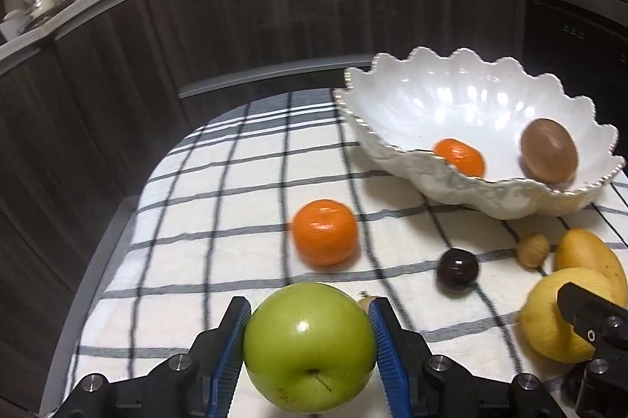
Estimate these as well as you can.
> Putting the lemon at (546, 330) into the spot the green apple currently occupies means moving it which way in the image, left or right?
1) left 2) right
1) left
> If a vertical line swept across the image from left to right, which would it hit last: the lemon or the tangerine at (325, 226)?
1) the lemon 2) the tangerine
1) the lemon
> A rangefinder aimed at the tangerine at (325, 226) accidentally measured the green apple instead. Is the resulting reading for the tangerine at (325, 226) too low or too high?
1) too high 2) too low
2) too low
